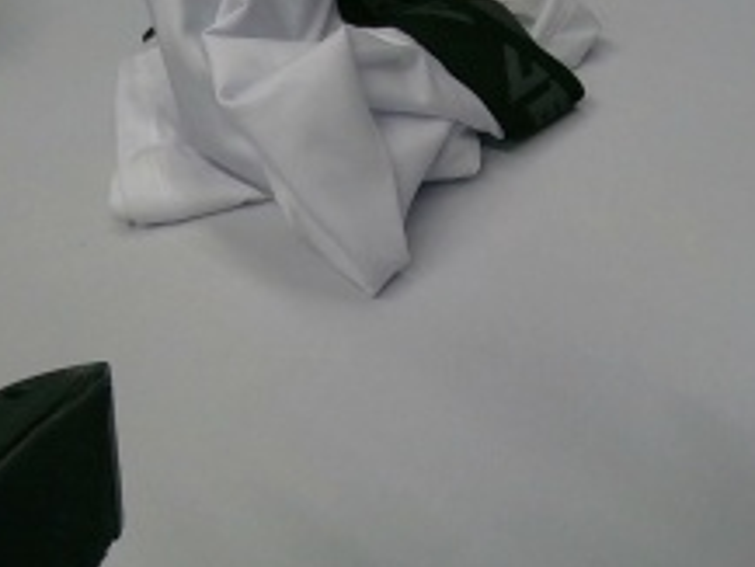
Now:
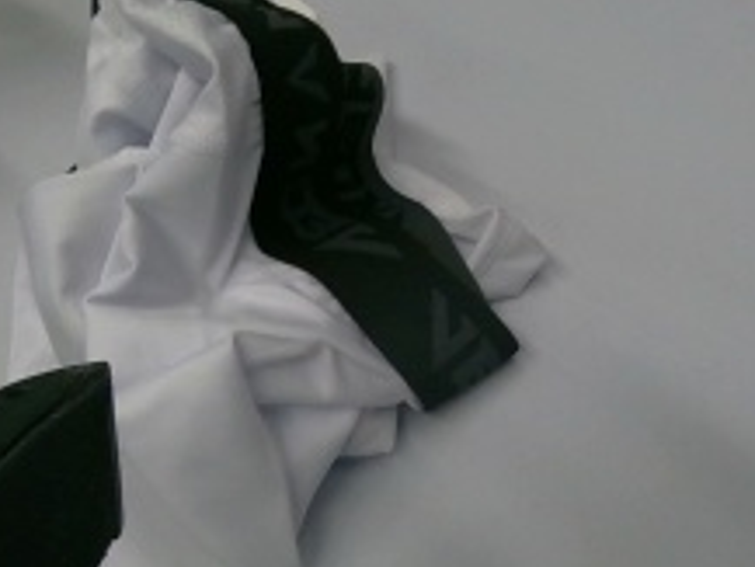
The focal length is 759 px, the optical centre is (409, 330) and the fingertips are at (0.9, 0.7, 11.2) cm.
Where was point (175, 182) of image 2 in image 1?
out of view
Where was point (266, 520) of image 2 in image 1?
[377, 203]
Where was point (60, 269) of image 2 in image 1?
[181, 9]
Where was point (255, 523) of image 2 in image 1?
[368, 205]
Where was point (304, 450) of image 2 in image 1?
[405, 150]
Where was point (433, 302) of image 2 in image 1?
[505, 51]
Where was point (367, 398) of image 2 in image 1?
[457, 111]
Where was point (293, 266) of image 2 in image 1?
[379, 28]
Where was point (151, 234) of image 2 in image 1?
out of view
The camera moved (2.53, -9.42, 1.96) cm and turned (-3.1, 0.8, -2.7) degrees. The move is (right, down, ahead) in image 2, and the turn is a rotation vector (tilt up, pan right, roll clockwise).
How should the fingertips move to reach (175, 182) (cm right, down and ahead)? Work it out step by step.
Match in image 1: out of view, so can't triangulate
Depth by eye ≈ 19.8 cm
Right of the camera = (x - centre x) · depth / focal length = (175 - 409) · 19.8 / 759 = -6.1 cm
Down from the camera = (y - centre y) · depth / focal length = (182 - 330) · 19.8 / 759 = -3.9 cm
From the fingertips = (right, down, depth) - fingertips = (-6.1, -3.9, 19.8) - (0.9, 0.7, 11.2) = (-7.0, -4.6, 8.6) cm
Would closing now pinch that exact spot? no
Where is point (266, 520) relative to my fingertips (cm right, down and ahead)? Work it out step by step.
Match in image 1: (377, 203)
Lens distortion: small
Without the rotation = (377, 203) rotated by (3.1, -0.8, 2.7) degrees = (373, 159)
Shift in y = 159 - 520 = -361 px
Pixels from centre = 159 - 330 = -171 px
Depth = (focal length · move down - pixels from centre · move ahead) / shift = (759 · (-9.42) - (-171) · 1.96) / (-361) = (-7149.78 - (-335.16)) / (-361) = -6814.62 / (-361) = 18.9 cm
Right of the camera = (x - centre x) · depth / focal length = (266 - 409) · 18.9 / 759 = -3.6 cm
Down from the camera = (y - centre y) · depth / focal length = (520 - 330) · 18.9 / 759 = 4.7 cm
From the fingertips = (right, down, depth) - fingertips = (-3.6, 4.7, 18.9) - (0.9, 0.7, 11.2) = (-4.5, 4.0, 7.7) cm
Would closing now pinch that exact spot? no
